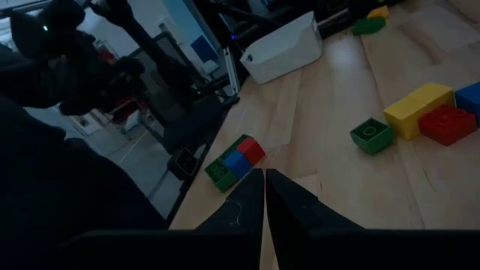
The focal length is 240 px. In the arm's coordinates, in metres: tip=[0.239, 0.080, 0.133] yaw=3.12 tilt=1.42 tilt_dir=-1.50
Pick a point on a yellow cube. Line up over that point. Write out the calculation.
Yellow cube: at (406, 111)
Where the gripper would land: below the image
Gap right in the image: about 0.119 m
Gap up in the image: about 0.152 m
Image right, in the arm's axes = (cos(yaw), sin(yaw)) = (cos(3.12), sin(3.12)) = (-1.000, 0.022)
Image up, in the arm's axes = (-sin(yaw), cos(yaw)) = (-0.022, -1.000)
Move = gap right * image right + gap up * image up = 0.119 * (-1.000, 0.022) + 0.152 * (-0.022, -1.000) = (-0.122, -0.149) m
New position = tip + move = (0.239, 0.080) + (-0.122, -0.149) = (0.117, -0.069) m
Length of the move = sqrt((-0.122)^2 + (-0.149)^2) = 0.193 m
Lined up before the move (within 0.02 m)? 0.193 >= 0.02, so no
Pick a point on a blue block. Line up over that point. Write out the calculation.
Blue block: at (237, 163)
Where the gripper would land: below the image
Gap right in the image: about -0.100 m
Gap up in the image: about 0.218 m
Image right, in the arm's axes = (cos(yaw), sin(yaw)) = (cos(3.12), sin(3.12)) = (-1.000, 0.022)
Image up, in the arm's axes = (-sin(yaw), cos(yaw)) = (-0.022, -1.000)
Move = gap right * image right + gap up * image up = -0.100 * (-1.000, 0.022) + 0.218 * (-0.022, -1.000) = (0.095, -0.220) m
New position = tip + move = (0.239, 0.080) + (0.095, -0.220) = (0.334, -0.140) m
Length of the move = sqrt(0.095^2 + (-0.220)^2) = 0.240 m
Lined up before the move (within 0.02 m)? 0.240 >= 0.02, so no
